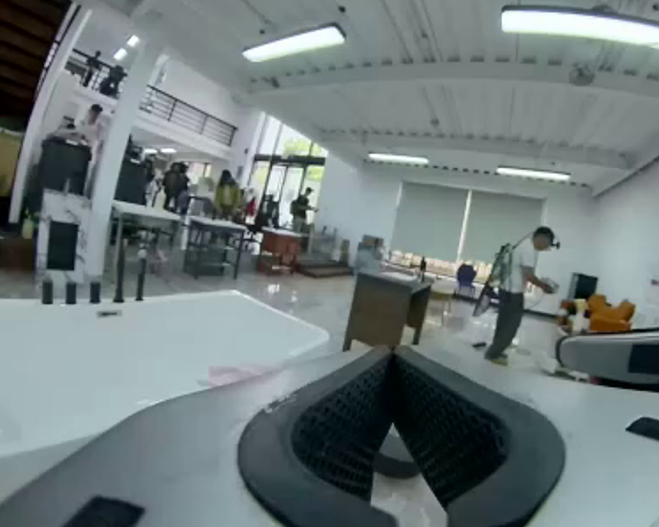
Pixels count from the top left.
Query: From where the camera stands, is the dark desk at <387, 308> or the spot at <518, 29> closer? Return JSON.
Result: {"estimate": "spot at <518, 29>"}
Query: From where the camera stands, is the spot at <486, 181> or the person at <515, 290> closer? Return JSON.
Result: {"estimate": "person at <515, 290>"}
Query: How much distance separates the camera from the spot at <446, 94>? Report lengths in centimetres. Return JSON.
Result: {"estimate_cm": 260.9}
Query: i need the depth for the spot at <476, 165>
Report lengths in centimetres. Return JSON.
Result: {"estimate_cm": 451.5}
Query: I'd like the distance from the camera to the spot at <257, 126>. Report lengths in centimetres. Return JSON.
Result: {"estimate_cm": 554.7}
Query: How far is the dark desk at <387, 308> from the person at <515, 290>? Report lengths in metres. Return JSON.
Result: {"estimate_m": 1.446}
